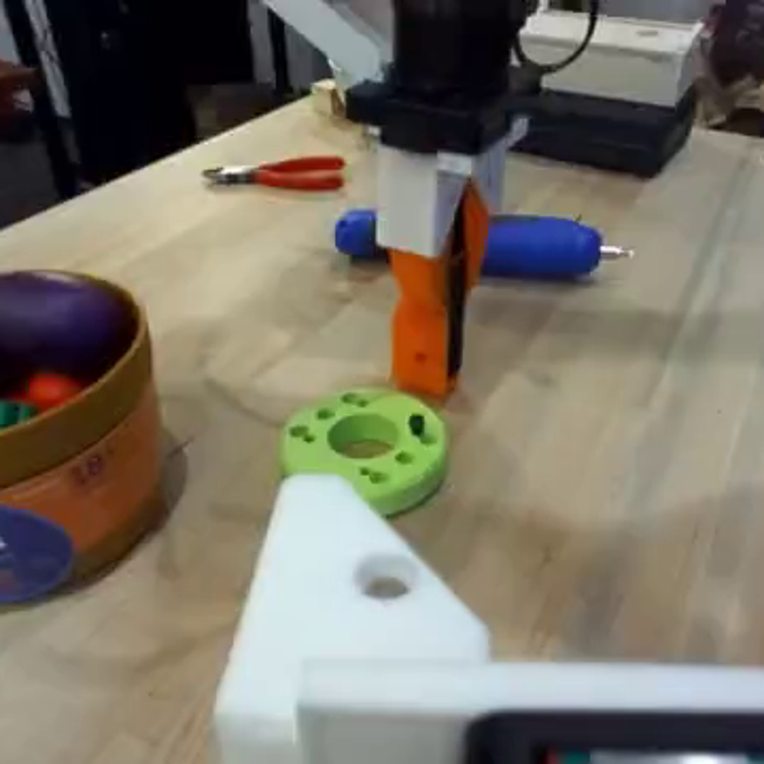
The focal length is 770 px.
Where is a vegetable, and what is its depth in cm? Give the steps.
Pixel: (32, 319)
Edges: (22, 272), (32, 371)
Apparent size = √((32 − 22)² + (371 − 272)²) = 100 px
Physical size ≈ 4.7 cm
Depth = focal length × physical size / apparent size = 770 × 4.7 / 100 = 36.2 cm
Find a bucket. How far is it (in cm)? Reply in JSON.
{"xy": [5, 510], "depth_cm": 29.9}
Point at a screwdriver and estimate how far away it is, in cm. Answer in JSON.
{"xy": [542, 247], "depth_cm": 57.2}
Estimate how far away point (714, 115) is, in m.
1.493
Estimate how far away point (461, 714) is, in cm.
9.9
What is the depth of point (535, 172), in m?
0.786
